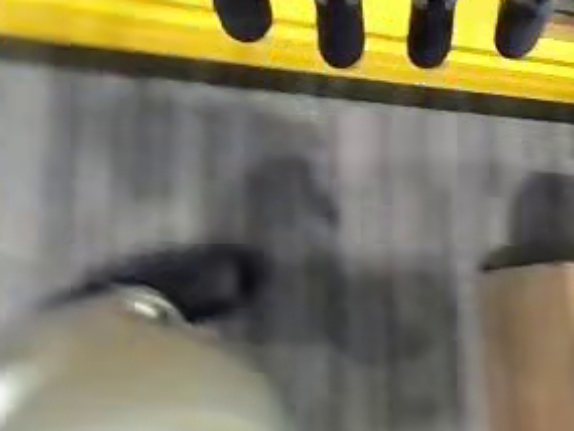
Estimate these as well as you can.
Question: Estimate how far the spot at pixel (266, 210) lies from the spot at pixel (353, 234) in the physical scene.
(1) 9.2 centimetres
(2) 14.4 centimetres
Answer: (1) 9.2 centimetres

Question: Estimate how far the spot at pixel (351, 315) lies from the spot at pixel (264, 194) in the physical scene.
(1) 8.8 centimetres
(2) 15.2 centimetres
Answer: (2) 15.2 centimetres

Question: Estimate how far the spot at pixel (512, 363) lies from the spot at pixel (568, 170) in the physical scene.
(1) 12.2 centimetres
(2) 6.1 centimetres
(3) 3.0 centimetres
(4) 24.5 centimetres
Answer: (4) 24.5 centimetres

